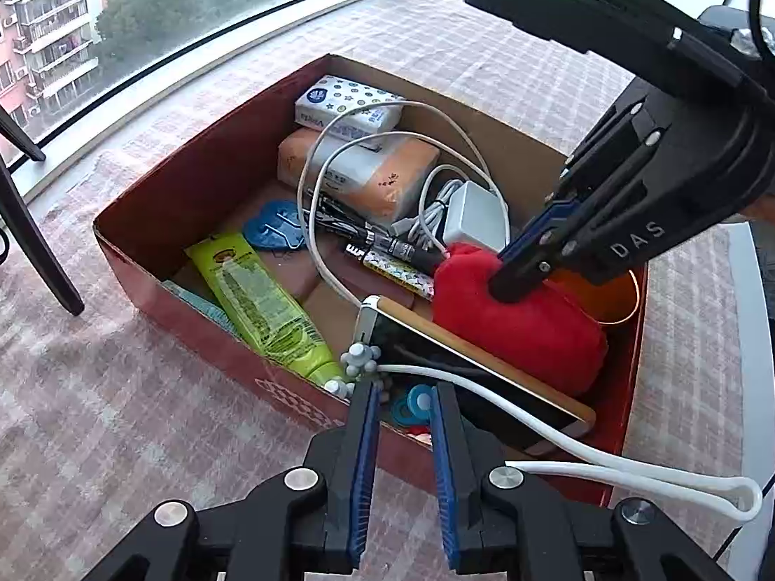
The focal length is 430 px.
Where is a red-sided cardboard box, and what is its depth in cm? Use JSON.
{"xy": [205, 326], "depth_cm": 19.1}
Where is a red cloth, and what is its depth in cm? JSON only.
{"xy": [527, 326], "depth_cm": 20.7}
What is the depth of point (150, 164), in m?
0.34
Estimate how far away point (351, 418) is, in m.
0.10
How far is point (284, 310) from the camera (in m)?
0.27
